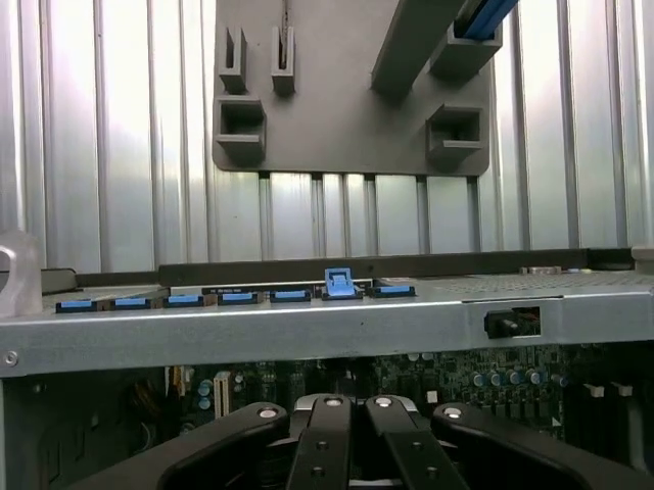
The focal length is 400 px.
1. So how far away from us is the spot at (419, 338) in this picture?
13.4 centimeters
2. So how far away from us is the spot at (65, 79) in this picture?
29.7 centimeters
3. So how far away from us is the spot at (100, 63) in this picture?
29.9 centimeters
